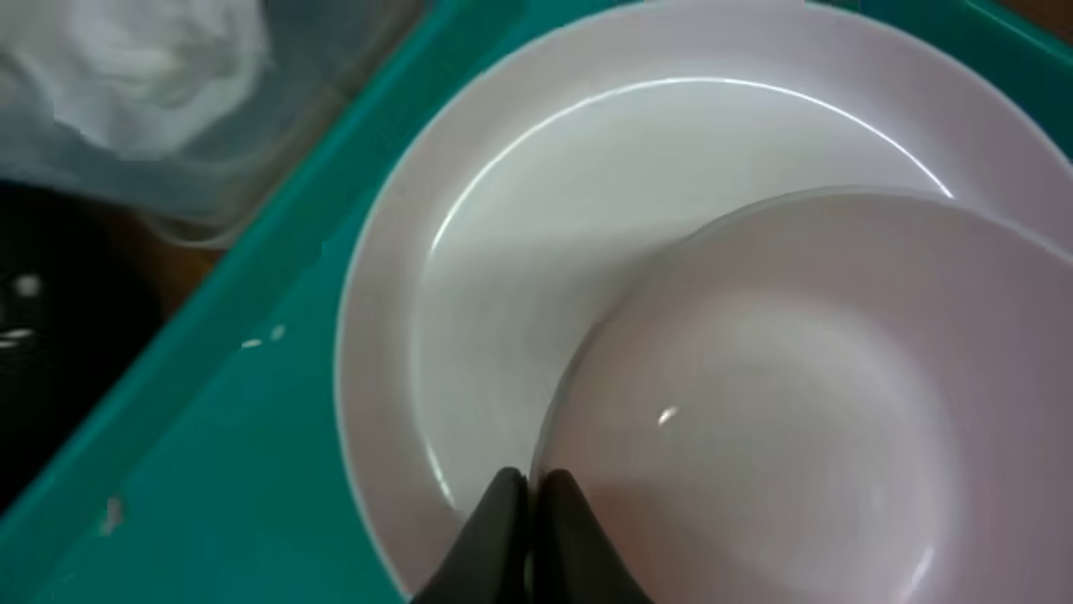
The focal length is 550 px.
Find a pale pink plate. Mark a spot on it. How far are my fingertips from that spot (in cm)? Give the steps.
Where the fingertips would meet: at (530, 499), depth ≈ 9.5 cm
Pale pink plate: at (502, 218), depth ≈ 15.5 cm
Forward = object depth - fingertip depth = 15.5 - 9.5 = 6.0 cm
Right of the fingertips ≈ -0.8 cm
Down from the fingertips ≈ -5.8 cm
Straight-line distance = sqrt(forward^2 + right^2 + down^2) = sqrt(6.0^2 + (-0.8)^2 + (-5.8)^2) = 8.4 cm
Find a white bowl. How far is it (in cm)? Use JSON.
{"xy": [805, 403], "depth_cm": 12.2}
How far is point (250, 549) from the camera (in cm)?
16.6
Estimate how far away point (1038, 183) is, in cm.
13.0
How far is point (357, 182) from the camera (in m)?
0.170
